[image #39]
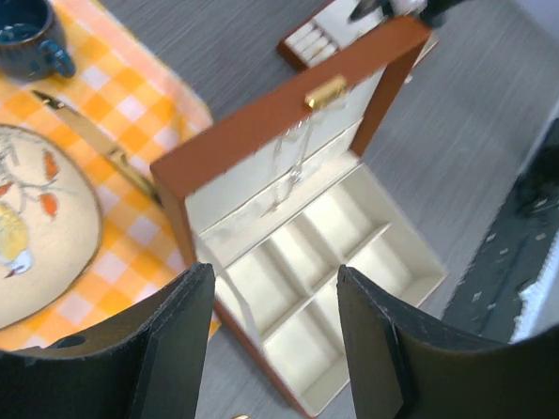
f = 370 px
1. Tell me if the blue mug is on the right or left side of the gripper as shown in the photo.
Left.
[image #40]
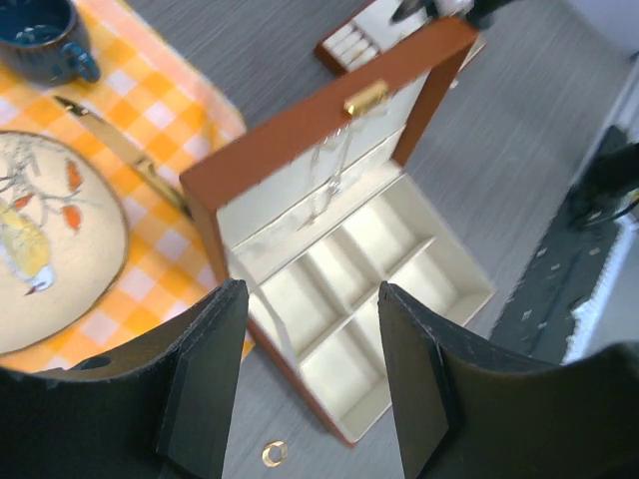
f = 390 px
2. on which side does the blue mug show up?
Left.
